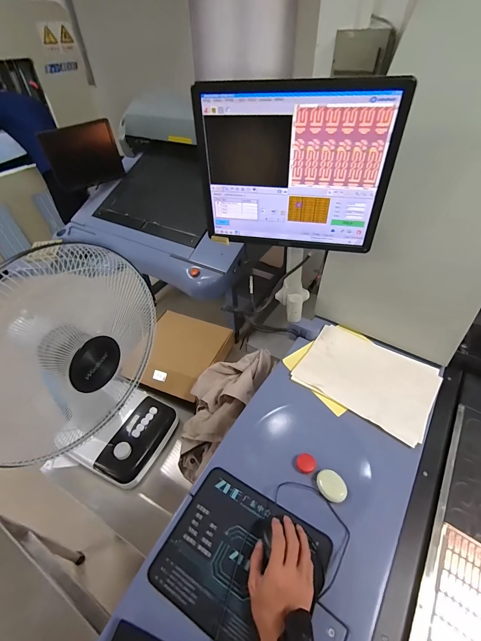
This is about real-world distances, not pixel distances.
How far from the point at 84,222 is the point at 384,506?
1.900 m

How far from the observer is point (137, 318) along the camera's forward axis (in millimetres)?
895

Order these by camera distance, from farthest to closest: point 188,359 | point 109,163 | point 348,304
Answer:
point 109,163 > point 188,359 > point 348,304

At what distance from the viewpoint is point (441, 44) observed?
0.597 meters

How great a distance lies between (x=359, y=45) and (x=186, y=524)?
1594 mm

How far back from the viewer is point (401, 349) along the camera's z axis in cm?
82.2

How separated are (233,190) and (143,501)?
858 mm

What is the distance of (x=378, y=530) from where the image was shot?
53.8cm

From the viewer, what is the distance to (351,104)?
0.499 m

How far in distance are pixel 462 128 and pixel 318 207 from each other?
34.1cm

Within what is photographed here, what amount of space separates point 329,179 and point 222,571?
729 millimetres

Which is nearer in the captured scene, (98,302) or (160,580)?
(160,580)

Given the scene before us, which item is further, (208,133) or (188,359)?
(188,359)

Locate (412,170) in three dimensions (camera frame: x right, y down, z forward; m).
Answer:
(0.400, -0.349, 0.693)

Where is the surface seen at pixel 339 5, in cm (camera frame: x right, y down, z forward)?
(37.3, -118.4, 112.4)

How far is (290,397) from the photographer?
2.384ft

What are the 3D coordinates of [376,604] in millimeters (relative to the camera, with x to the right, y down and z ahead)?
(214, 447, 470)

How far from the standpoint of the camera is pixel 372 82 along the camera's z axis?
0.494 meters

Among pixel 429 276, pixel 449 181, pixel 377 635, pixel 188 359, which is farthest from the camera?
pixel 188 359

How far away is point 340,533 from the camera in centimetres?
53.4

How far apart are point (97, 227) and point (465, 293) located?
176.0cm

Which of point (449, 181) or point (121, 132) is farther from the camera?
point (121, 132)

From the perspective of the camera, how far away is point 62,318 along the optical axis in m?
0.736
